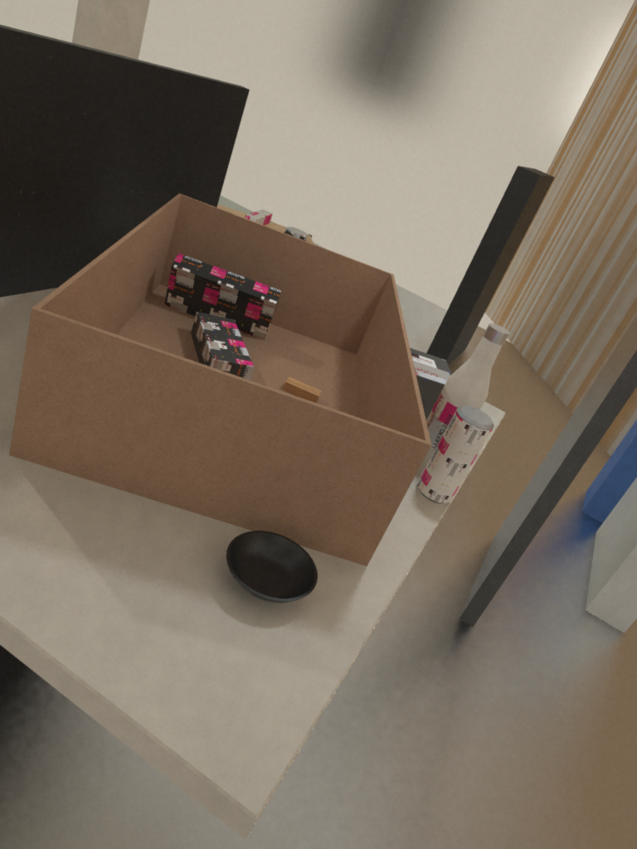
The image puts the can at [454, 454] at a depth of 0.853 meters.
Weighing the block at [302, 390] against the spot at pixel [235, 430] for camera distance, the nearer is the spot at pixel [235, 430].
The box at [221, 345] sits 0.971 meters from the camera.
